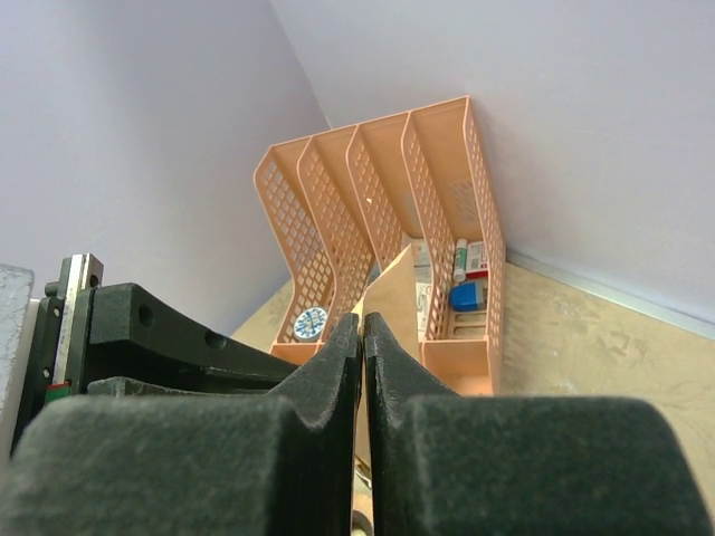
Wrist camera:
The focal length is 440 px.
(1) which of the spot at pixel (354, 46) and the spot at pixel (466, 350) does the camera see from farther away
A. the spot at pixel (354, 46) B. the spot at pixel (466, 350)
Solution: A. the spot at pixel (354, 46)
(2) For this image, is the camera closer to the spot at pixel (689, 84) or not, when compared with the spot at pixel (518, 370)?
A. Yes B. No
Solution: A. Yes
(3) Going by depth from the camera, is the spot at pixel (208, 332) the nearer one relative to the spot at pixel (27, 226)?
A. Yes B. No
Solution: A. Yes
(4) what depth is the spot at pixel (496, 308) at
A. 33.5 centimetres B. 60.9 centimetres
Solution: B. 60.9 centimetres
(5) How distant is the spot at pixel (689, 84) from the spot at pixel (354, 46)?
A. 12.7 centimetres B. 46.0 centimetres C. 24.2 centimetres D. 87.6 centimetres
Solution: B. 46.0 centimetres
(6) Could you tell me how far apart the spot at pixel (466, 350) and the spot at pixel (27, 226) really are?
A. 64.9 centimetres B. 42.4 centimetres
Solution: A. 64.9 centimetres
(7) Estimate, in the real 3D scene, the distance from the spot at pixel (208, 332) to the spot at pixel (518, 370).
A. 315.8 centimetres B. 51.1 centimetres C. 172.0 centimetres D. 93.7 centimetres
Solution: B. 51.1 centimetres
